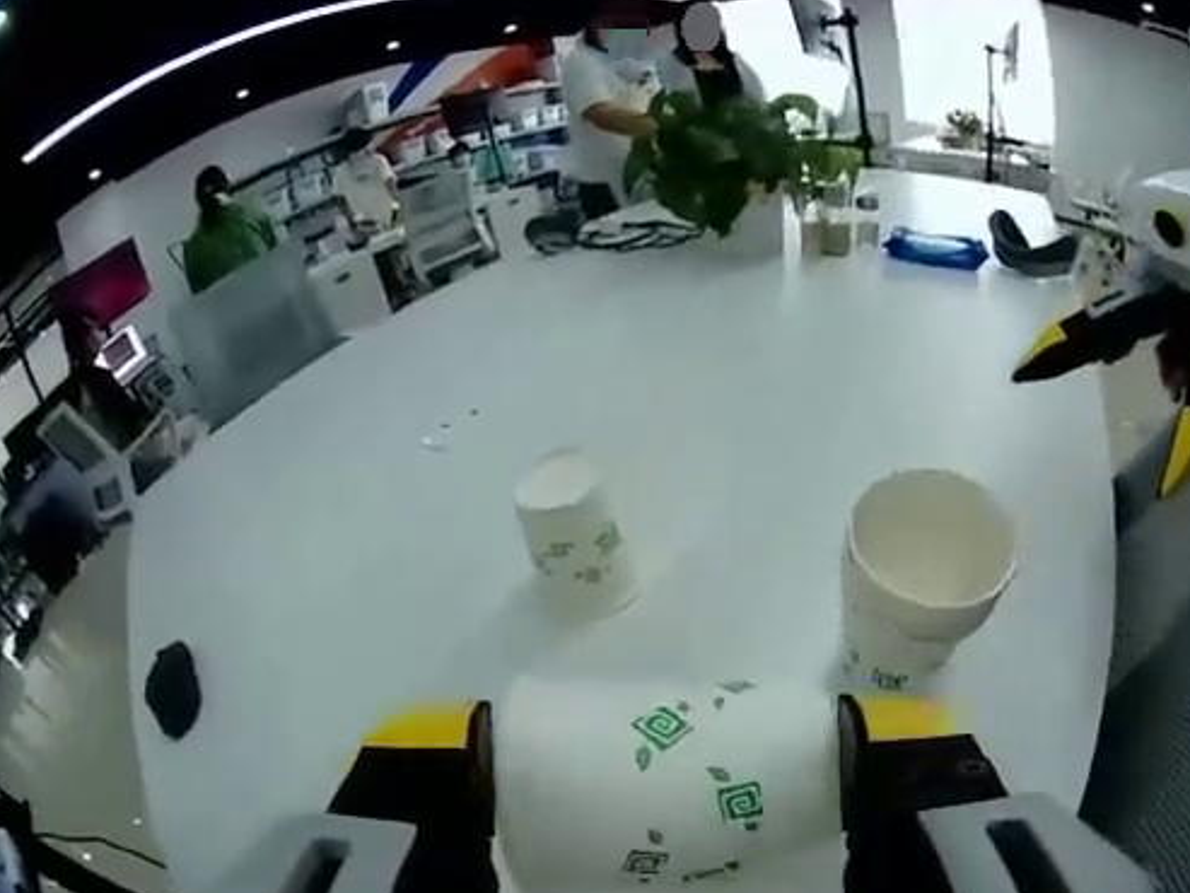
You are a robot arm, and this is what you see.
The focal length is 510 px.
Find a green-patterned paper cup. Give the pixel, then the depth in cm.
<667, 790>, 9.1 centimetres

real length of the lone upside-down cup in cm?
10.2 centimetres

